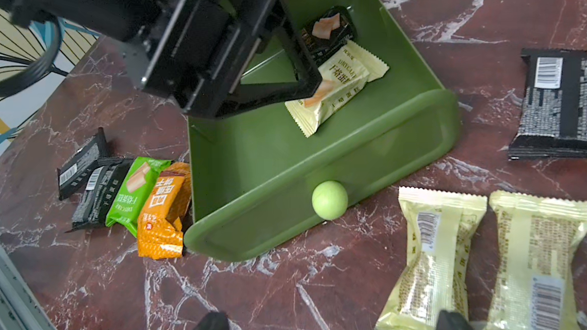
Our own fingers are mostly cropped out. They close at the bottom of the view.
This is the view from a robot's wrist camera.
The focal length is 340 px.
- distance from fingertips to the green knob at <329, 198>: 5.0 in
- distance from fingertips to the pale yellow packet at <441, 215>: 5.3 in
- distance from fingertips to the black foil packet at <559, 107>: 8.1 in
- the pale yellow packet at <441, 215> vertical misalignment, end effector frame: down 1.9 in
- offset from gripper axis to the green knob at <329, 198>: left 0.1 in / down 1.8 in
